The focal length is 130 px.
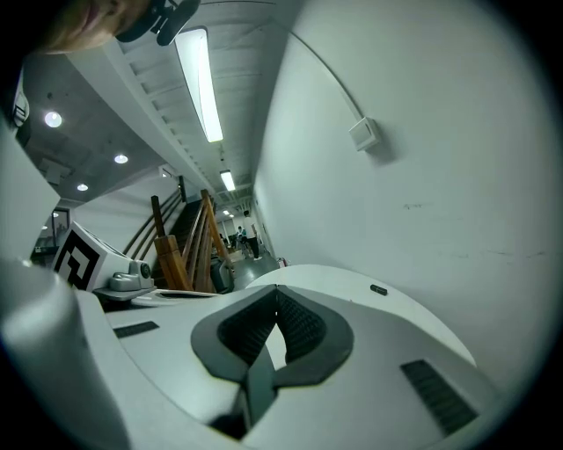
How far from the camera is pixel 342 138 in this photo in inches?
18.93

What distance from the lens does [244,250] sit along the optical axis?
4.235 metres

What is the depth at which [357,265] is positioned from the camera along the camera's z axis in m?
0.622

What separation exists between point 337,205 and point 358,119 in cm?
41.0

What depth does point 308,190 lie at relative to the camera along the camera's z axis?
0.918m

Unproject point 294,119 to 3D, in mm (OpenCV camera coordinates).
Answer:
(97, -697, 768)

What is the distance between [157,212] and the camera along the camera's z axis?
9.321ft

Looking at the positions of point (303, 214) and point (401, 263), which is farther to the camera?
point (303, 214)

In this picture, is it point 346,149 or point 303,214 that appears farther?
point 303,214

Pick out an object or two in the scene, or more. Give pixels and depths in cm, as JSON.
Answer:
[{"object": "case", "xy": [377, 289], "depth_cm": 42.6}]

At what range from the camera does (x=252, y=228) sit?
4.108m

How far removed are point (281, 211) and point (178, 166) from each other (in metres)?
1.816

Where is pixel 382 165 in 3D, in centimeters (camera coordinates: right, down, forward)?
(34.6, -19.3, 36.5)

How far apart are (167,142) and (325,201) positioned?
184.8 cm

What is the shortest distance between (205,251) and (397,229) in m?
2.627

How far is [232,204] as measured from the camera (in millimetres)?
4100

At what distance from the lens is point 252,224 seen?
4135mm

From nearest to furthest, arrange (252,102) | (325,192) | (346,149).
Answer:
(346,149), (325,192), (252,102)
